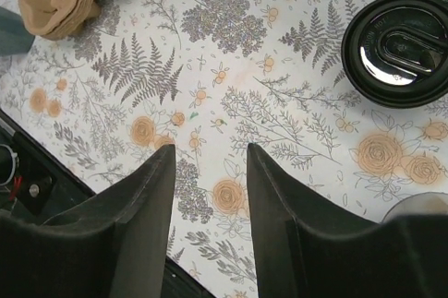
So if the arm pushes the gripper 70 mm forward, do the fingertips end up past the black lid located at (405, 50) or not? no
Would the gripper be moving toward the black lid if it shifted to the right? yes
